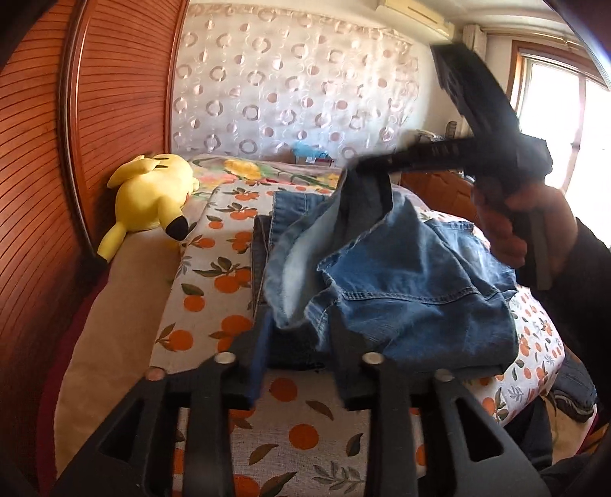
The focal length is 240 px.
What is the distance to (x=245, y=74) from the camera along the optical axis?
1420mm

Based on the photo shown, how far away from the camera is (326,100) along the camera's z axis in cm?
166.6

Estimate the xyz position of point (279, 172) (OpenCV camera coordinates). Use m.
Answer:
(-0.109, -0.457, 1.206)

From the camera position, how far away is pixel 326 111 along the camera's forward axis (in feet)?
5.66

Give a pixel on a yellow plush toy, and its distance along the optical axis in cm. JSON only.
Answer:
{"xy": [152, 191], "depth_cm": 50.9}

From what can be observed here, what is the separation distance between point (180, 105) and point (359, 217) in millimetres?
2064

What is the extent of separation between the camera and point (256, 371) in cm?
7.4

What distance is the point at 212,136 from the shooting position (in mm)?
1718

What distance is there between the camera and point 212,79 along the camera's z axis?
1.40m

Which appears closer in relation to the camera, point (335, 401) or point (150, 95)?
point (335, 401)

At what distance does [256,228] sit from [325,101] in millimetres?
1904

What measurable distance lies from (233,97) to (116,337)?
74.13 inches

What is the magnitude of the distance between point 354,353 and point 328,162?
1.95 meters

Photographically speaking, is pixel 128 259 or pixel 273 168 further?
pixel 273 168

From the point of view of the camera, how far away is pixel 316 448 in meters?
0.12

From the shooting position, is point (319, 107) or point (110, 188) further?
point (319, 107)

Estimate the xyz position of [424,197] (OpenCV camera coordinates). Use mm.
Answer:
(1105, -530, 1844)

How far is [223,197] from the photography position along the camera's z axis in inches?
14.44
